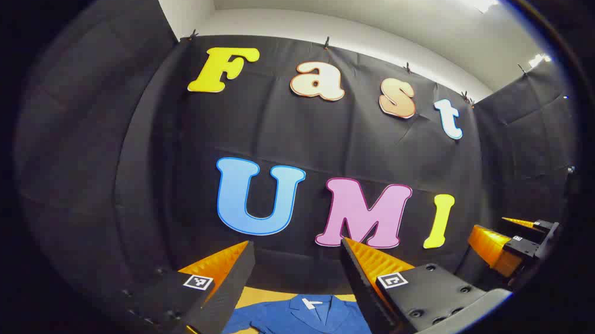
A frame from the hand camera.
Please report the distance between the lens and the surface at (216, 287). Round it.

7 cm

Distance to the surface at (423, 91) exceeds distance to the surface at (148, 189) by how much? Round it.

14 cm

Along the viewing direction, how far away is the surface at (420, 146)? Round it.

65 cm

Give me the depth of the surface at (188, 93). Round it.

64 cm

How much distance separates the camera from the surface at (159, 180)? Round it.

60 cm

